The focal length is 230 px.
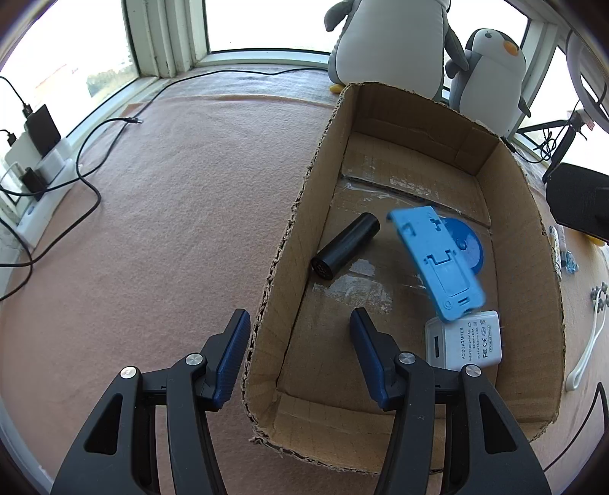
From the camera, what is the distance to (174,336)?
0.12m

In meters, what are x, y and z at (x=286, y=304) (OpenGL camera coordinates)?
(-0.006, -0.022, -0.099)

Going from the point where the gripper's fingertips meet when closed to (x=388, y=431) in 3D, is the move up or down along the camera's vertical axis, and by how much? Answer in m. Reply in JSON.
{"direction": "down", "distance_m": 0.061}

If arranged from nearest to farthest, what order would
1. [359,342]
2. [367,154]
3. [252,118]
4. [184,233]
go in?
[359,342] < [184,233] < [367,154] < [252,118]

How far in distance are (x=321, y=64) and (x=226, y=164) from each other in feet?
1.04

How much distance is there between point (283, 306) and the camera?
0.09m

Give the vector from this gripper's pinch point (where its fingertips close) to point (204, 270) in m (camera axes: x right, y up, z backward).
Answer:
(-0.061, 0.024, -0.013)

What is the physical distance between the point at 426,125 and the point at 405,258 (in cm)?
14.8

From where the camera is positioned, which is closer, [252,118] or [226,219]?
[226,219]

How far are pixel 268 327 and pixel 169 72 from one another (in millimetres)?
534

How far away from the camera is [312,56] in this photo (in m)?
0.33

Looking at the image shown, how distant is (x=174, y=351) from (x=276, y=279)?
0.09 m

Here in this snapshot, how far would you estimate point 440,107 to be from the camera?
0.16 meters

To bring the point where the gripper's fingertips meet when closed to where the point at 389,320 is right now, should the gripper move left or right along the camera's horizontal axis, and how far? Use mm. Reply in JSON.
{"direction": "right", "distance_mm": 53}

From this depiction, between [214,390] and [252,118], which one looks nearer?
[214,390]

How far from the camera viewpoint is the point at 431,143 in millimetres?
198

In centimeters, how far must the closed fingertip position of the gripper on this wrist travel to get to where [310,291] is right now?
1.5

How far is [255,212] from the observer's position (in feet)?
0.54

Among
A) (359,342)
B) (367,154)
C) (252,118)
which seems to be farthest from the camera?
(252,118)

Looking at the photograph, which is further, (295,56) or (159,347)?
(295,56)

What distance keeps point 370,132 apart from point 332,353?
211 millimetres

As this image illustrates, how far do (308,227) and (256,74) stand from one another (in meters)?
0.37

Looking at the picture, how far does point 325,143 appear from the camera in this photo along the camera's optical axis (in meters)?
0.12

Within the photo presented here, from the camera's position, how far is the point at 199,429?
0.05 meters

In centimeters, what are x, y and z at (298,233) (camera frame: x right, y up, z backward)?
(-0.1, 0.8, -9.6)

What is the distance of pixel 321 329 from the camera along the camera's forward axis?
12.4 cm

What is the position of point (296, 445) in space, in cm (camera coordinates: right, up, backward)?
(-0.1, -5.9, -5.5)
